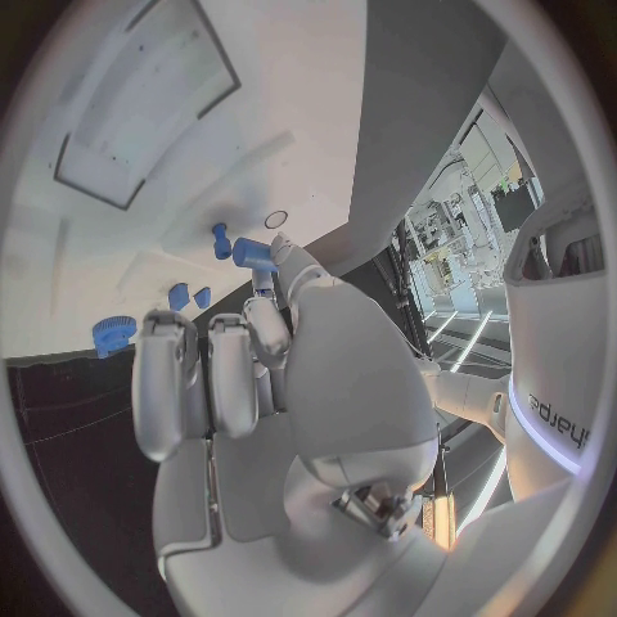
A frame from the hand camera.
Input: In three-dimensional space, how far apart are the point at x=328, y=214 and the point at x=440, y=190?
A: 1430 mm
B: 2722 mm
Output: B
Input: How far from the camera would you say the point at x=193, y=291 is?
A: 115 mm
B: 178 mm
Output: B
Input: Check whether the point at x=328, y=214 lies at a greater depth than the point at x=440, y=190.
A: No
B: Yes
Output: A
